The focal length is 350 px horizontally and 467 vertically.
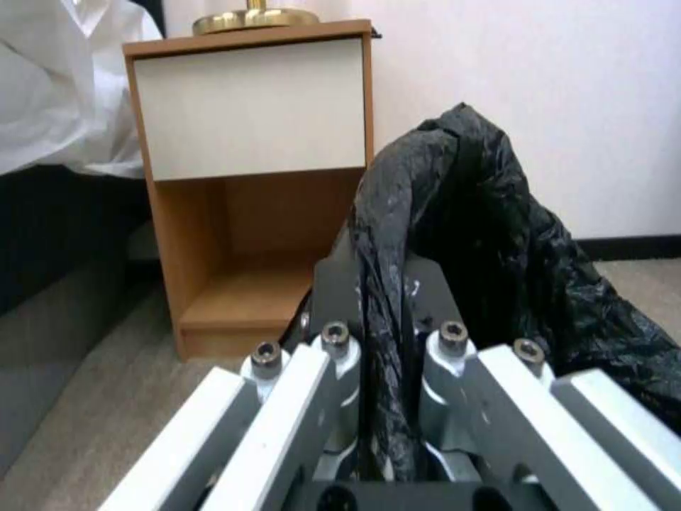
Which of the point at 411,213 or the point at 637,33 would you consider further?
the point at 637,33

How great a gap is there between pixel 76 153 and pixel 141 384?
320 mm

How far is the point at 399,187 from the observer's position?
0.136 metres

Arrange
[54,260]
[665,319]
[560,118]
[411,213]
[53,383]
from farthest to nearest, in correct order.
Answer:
[560,118], [665,319], [53,383], [54,260], [411,213]

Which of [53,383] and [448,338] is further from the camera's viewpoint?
[53,383]

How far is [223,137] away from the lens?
1.834 feet

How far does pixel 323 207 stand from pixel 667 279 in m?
0.831

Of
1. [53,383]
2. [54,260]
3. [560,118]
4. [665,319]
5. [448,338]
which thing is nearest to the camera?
[448,338]

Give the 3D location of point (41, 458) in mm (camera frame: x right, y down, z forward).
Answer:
(-436, 226, 505)

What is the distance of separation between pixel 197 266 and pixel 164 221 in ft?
0.436

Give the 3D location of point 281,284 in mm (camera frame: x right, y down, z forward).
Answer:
(-123, 50, 757)

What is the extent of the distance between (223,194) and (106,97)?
1.017 ft

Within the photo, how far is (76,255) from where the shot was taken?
21.84 inches

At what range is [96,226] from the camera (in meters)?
0.591

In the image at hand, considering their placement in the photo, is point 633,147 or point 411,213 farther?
point 633,147

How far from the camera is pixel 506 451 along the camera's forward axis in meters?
0.073

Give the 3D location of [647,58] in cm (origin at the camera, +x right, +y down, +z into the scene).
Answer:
(68.7, -32.5, 75.6)

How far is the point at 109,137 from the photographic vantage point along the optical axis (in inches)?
22.81

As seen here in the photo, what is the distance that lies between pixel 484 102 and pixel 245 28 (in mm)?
561

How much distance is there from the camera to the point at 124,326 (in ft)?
2.598

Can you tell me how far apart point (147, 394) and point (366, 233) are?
0.626 metres

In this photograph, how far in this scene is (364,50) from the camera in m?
0.512

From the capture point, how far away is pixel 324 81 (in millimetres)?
526
